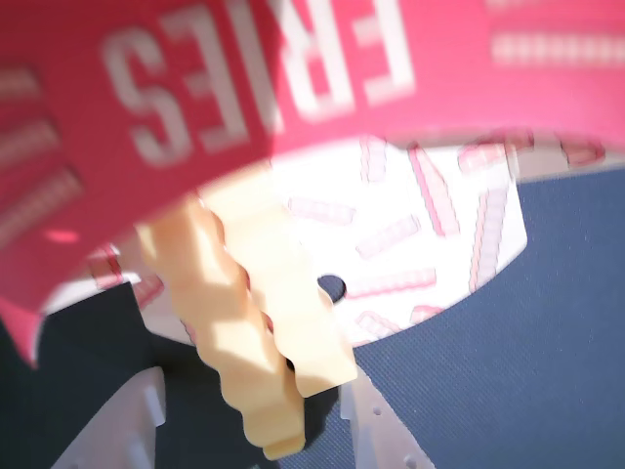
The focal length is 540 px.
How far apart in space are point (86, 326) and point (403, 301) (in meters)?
0.081

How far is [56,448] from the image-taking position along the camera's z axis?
0.428 ft

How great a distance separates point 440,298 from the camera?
122 millimetres

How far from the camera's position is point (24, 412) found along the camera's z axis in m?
0.127

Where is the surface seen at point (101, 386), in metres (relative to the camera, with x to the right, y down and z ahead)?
(-0.068, 0.042, 0.126)

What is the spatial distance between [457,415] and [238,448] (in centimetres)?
5.9

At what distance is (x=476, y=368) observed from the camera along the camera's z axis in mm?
129

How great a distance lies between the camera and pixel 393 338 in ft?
0.411

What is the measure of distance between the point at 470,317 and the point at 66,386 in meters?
0.112

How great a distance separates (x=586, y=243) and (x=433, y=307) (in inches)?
1.66

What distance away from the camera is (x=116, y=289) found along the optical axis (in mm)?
118

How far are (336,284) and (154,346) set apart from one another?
0.048 m

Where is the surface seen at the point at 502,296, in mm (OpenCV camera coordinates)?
(36, 16, 125)

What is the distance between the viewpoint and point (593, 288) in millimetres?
125

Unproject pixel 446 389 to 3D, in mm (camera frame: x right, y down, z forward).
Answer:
(24, 40, 131)

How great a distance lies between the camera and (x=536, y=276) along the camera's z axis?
0.124 meters

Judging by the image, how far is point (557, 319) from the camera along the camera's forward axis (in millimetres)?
127

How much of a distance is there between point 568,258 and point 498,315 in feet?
0.074
